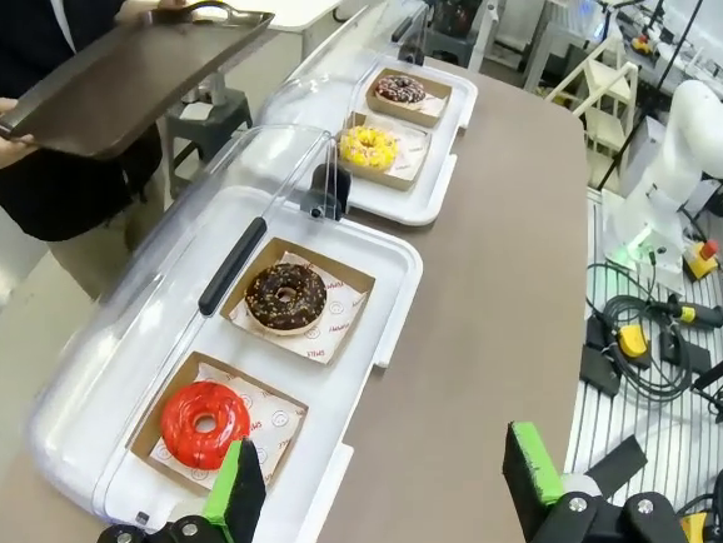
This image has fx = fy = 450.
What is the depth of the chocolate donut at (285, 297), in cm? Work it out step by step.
Actual span ≈ 8.9 cm
Edge pixels: (263, 327), (309, 269)
Span in the image = √((309 − 263)² + (327 − 269)²) = 74 px
Depth = focal length × actual span ÷ span in the image = 450 × 8.9 ÷ 74 = 54.1 cm
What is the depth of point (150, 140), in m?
0.840
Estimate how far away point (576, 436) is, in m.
0.644
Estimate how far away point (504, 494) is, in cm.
45.0
